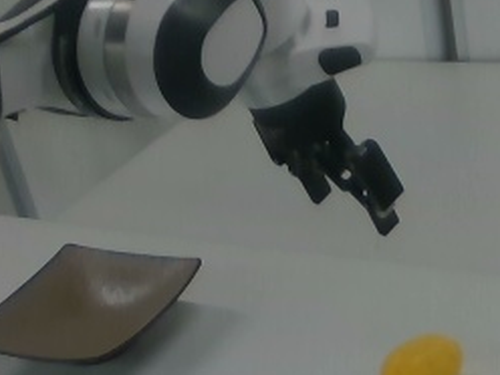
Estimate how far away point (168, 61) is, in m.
0.831
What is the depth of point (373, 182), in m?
1.009
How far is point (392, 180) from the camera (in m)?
1.021
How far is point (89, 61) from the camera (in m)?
0.861
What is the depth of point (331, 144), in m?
1.009
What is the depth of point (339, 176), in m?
1.034
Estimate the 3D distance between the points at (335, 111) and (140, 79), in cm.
20.7
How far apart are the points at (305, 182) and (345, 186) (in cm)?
9.1
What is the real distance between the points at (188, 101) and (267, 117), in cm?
14.1
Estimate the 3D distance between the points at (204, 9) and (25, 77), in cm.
14.2
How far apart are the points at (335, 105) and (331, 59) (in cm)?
6.2
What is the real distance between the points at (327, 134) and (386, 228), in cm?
11.1
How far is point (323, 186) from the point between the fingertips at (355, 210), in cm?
4.5
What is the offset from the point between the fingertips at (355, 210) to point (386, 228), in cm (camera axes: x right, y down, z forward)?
2.6, 2.0, -4.0
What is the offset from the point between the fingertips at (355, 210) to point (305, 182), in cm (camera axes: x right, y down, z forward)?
-4.6, -2.6, 0.6
